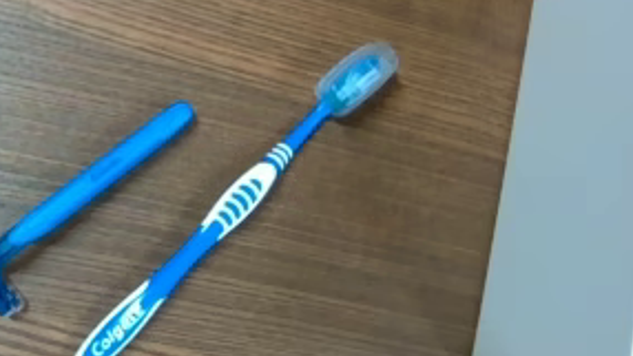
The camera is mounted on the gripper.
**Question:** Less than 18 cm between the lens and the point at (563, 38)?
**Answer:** no

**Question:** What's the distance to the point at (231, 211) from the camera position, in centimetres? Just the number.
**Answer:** 29.4

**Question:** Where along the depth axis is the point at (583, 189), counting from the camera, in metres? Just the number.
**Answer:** 0.277

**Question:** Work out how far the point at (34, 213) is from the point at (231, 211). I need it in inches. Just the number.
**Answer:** 3.1

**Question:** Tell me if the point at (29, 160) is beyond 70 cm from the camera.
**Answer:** no

